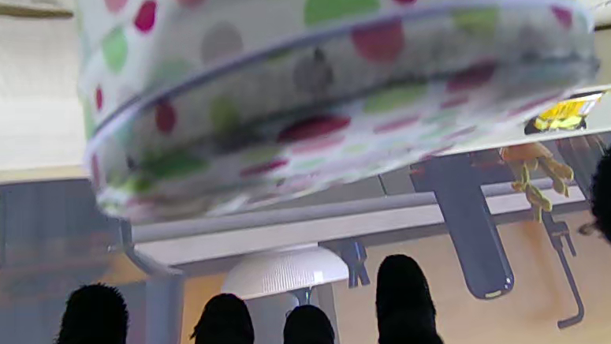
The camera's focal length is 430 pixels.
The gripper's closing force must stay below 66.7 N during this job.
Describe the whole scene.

A white object covered in pink, green and grey dots looms at the top, close to the camera. Behind it is an indoor space with a white ribbed dome shape, grey fittings and a soft-looking yellowish-green item on the right. Several dark, fuzzy fingertips poke in from the bottom edge.

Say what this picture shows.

A close, blurry view of a white object with colourful polka dots fills the top of the picture, with dark fingertips along the bottom edge and a room behind.

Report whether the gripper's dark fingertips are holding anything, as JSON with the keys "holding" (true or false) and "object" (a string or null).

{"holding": false, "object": null}

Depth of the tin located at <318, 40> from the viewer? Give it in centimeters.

6.4 centimetres.

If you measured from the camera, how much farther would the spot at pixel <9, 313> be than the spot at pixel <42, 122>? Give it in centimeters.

9.3 centimetres.

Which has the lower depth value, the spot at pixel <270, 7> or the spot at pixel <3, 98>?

The spot at pixel <270, 7>.

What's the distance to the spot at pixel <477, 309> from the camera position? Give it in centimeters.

56.3 centimetres.

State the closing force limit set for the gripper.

Below 66.7 N

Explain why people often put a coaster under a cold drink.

A coaster catches condensation so that it doesn't mark the table.

